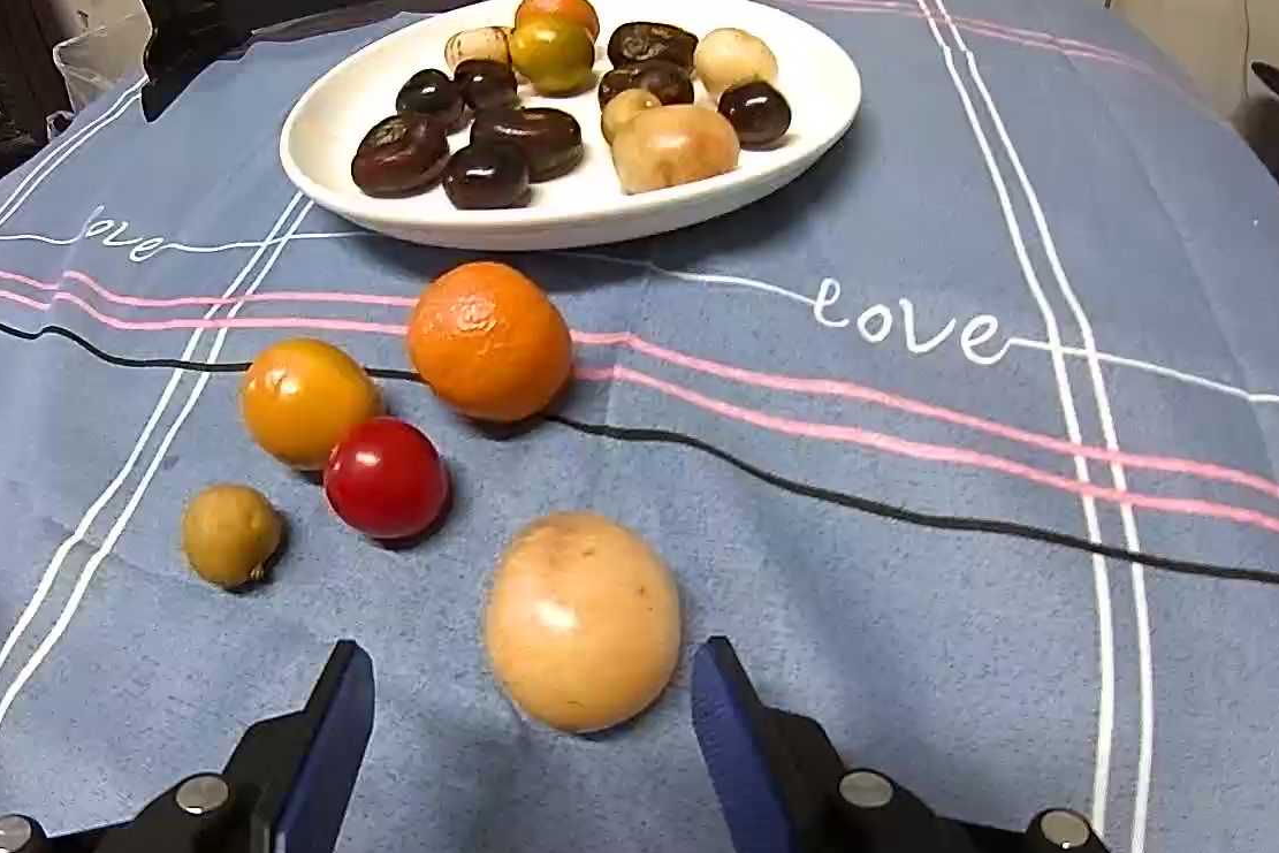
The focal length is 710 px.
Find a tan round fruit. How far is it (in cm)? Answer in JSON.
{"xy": [584, 615], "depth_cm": 13.1}
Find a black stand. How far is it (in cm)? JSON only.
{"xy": [193, 28], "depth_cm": 44.5}
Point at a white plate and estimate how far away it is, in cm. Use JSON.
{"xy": [578, 210], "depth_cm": 20.0}
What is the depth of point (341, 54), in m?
0.40
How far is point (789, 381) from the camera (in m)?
0.19
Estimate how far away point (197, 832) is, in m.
0.07
